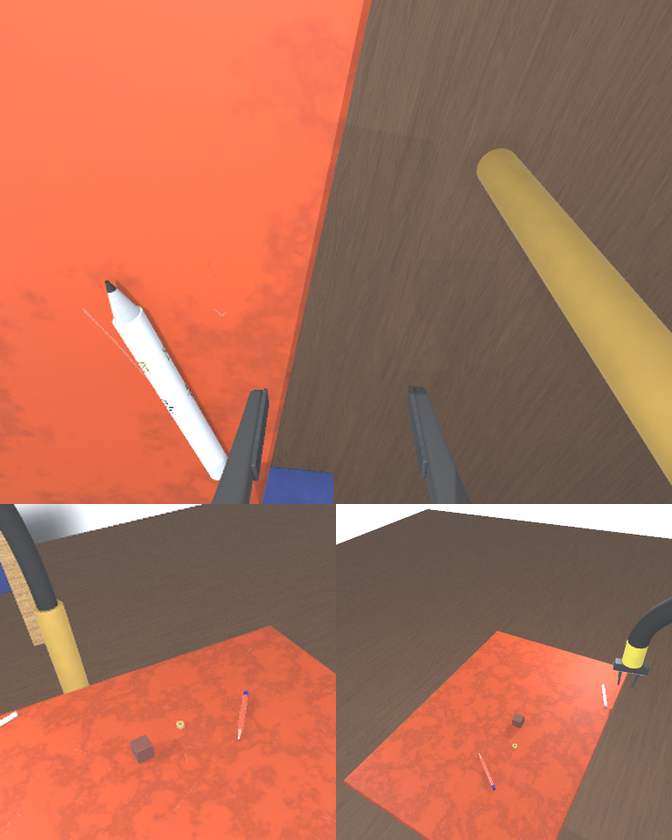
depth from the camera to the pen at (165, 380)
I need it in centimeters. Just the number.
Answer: 16.2
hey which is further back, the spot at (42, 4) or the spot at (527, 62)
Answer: spot at (527, 62)
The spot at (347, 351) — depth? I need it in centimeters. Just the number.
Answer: 131.5
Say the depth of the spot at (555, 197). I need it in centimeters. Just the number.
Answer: 103.3
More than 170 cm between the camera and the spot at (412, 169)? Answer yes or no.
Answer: No.
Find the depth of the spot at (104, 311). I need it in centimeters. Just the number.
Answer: 15.5
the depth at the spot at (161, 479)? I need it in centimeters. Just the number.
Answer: 21.6
